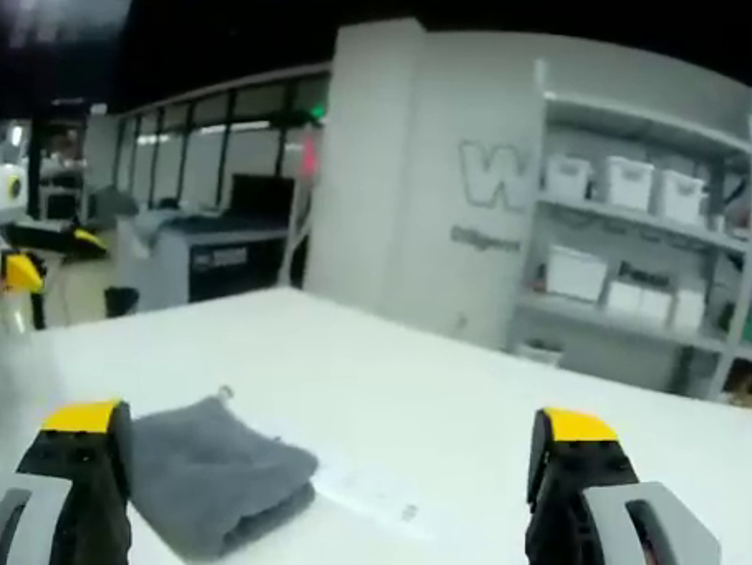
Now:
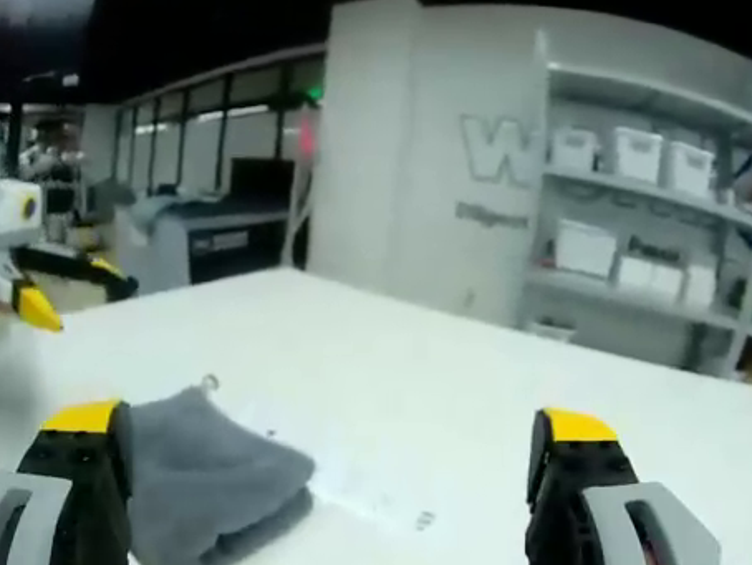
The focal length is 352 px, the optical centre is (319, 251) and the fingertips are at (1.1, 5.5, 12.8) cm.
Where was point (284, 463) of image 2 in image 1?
[291, 461]
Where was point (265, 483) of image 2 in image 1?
[277, 477]
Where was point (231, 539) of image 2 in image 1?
[248, 521]
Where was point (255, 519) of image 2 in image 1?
[270, 505]
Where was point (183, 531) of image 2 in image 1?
[208, 514]
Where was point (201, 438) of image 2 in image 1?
[221, 438]
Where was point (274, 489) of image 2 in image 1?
[284, 481]
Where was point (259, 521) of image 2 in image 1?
[272, 507]
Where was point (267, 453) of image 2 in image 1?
[276, 453]
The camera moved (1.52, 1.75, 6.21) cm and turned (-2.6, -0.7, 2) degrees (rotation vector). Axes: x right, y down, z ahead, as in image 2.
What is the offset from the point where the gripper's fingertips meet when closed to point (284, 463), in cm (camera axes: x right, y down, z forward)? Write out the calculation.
Same point in image 1: (291, 461)
Lens distortion: too large to triangulate
Depth ≈ 27.5 cm
Right of the camera ≈ -3.2 cm
Down from the camera ≈ 19.0 cm
Offset = (right, down, depth) − fingertips = (-3.2, 19.0, 27.5) − (1.1, 5.5, 12.8) = (-4.3, 13.5, 14.7) cm
If I closed now, would that point be between the fingertips? no
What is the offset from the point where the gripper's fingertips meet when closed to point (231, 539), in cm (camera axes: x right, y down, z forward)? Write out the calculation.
Same point in image 1: (248, 521)
Lens distortion: too large to triangulate
Depth ≈ 21.1 cm
Right of the camera ≈ -7.3 cm
Down from the camera ≈ 23.7 cm
Offset = (right, down, depth) − fingertips = (-7.3, 23.7, 21.1) − (1.1, 5.5, 12.8) = (-8.4, 18.2, 8.3) cm
If I closed now, would that point be between the fingertips? no
